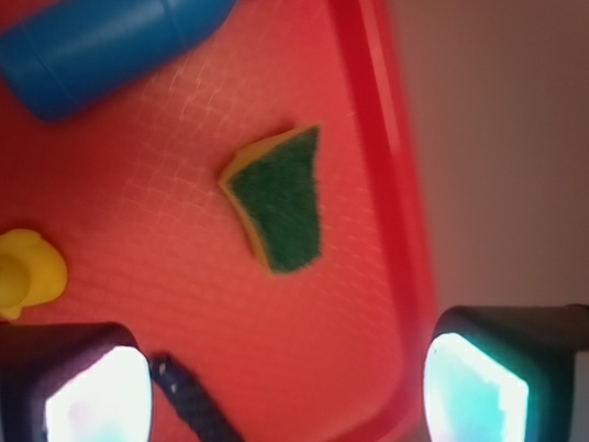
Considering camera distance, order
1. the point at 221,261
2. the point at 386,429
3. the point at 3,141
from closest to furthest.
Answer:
the point at 3,141
the point at 221,261
the point at 386,429

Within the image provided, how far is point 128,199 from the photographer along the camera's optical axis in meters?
0.157

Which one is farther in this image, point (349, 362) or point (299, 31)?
point (349, 362)

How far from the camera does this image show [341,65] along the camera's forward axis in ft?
0.588

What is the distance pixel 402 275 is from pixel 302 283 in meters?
0.065

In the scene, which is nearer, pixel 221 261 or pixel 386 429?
pixel 221 261

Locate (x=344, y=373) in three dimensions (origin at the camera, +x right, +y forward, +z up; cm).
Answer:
(3.3, 23.9, -10.0)

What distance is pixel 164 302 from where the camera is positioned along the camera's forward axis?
6.96 inches

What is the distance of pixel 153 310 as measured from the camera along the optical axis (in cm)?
17.5

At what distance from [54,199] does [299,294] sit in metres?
0.133

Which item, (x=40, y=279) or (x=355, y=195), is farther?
(x=355, y=195)

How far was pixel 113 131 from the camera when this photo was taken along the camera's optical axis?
14.7 cm

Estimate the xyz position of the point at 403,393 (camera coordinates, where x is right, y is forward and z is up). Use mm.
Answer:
(78, 258, -122)

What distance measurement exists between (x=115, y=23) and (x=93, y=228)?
0.281 ft

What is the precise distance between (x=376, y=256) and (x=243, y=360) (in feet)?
0.323

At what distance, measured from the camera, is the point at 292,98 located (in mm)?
175

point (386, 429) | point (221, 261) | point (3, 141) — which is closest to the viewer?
point (3, 141)

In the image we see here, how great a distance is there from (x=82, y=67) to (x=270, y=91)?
8.2 cm

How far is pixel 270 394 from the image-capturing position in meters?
0.220

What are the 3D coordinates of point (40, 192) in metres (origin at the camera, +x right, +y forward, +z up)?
(-0.107, 0.142, 0.012)

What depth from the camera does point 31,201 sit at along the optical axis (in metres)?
0.142

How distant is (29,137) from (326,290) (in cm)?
16.7

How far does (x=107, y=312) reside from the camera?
16.6cm
